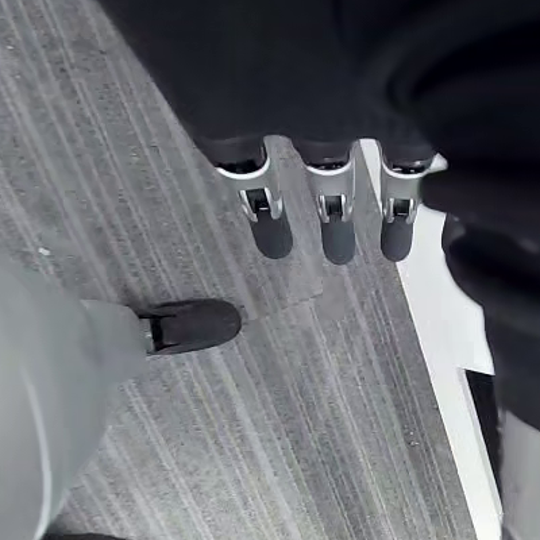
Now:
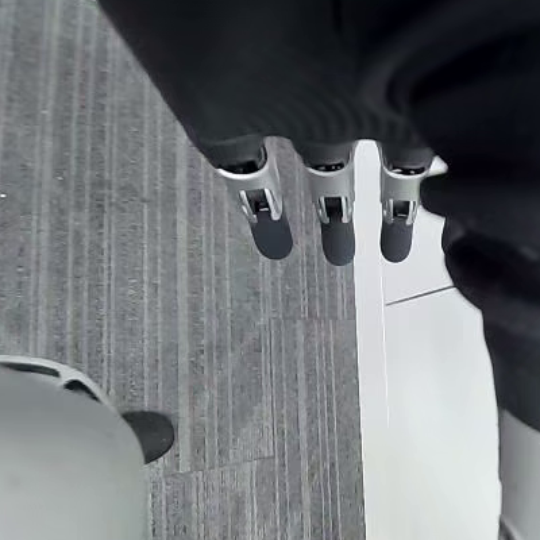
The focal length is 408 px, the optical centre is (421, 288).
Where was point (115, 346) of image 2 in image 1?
[146, 218]
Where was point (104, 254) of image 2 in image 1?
[92, 123]
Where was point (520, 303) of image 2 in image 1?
on the gripper
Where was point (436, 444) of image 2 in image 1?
hidden
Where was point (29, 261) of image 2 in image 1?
[26, 150]
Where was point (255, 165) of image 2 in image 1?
on the gripper
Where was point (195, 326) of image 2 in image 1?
[213, 183]
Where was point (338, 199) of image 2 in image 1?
on the gripper
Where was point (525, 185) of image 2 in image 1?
on the gripper
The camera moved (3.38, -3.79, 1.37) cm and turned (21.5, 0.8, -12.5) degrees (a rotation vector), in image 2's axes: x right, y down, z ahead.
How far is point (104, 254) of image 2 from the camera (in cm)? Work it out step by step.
In image 1: (92, 123)
Lens distortion: small
Without the rotation = (92, 123) rotated by (-21.5, -0.8, 12.5) degrees = (140, 222)
Shift in x = 140 - 104 = 36 px
Pixels from centre = 140 - 421 = -281 px
Depth = (focal length · move right - pixels from centre · move ahead) / shift = (408 · 3.38 - (-281) · 1.37) / 36 = (1379.04 - (-384.97)) / 36 = 1764.01 / 36 = 49.0 cm
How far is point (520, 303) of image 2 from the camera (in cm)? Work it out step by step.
In image 1: it moves with the camera, so can't triangulate
Estimated depth ≈ 5.7 cm
